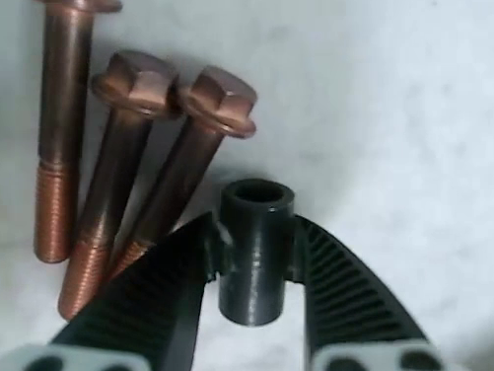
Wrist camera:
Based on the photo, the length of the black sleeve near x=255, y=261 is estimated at 4.0 centimetres.
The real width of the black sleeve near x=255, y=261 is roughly 1.8 centimetres.
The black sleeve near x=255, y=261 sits 11.3 centimetres from the camera.
